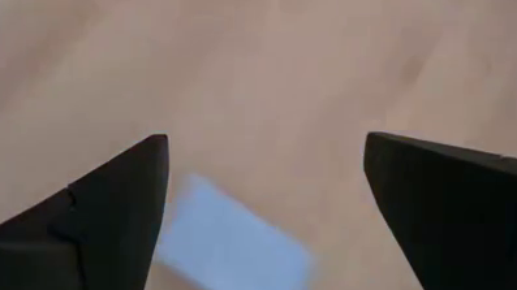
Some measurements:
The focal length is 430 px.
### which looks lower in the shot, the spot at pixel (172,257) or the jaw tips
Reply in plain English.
In the shot, the spot at pixel (172,257) appears lower than the jaw tips.

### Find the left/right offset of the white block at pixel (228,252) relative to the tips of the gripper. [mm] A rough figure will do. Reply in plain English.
I need to move sideways to line up with the white block at pixel (228,252), and the move is 13 millimeters to the left.

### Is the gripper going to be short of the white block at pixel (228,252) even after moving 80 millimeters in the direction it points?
Nope

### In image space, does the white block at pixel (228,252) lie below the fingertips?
Yep.

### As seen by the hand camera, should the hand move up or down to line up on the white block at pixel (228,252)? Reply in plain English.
In this camera frame, the fingers aim at the white block at pixel (228,252) once they move down.

